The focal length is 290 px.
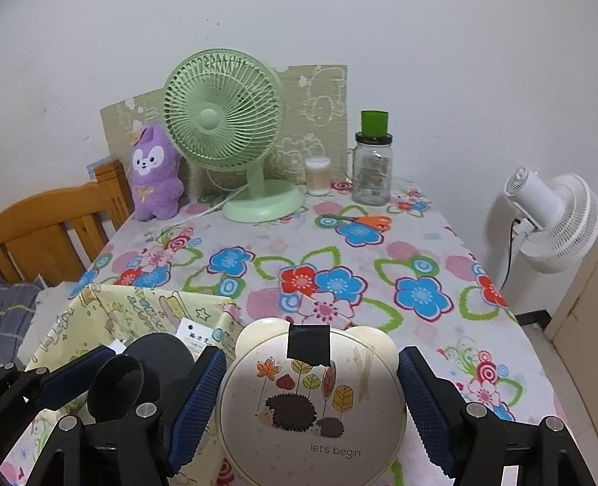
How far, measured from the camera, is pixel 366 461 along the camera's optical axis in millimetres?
79

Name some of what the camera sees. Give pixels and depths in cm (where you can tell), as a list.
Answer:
- white fan [550, 216]: 51.6 cm
- flower-print table [408, 254]: 42.8 cm
- cream bear-eared round case [314, 420]: 9.2 cm
- purple plush toy [155, 174]: 56.6 cm
- wooden chair [44, 231]
- green desk fan [224, 112]: 39.8 cm

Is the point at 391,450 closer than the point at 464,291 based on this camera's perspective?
Yes

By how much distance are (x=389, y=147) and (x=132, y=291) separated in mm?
484

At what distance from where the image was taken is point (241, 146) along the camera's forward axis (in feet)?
1.446

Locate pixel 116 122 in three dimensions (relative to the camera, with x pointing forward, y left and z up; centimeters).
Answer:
(58.0, 45.4, 31.4)

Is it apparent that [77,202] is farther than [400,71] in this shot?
Yes

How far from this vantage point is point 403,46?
0.510 m

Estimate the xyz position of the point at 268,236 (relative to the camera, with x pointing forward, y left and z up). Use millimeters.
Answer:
(503, 53, 12)

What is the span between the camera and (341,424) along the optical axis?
0.296 feet

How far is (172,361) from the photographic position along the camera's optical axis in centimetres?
12.7

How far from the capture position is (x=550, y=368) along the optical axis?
0.845 meters

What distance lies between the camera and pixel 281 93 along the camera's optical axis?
1.305ft

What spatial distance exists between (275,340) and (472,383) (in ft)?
0.810

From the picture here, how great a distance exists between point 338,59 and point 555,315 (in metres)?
1.382

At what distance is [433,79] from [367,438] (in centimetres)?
71.1

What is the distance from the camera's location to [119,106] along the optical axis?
1.836ft

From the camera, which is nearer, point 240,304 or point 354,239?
point 240,304
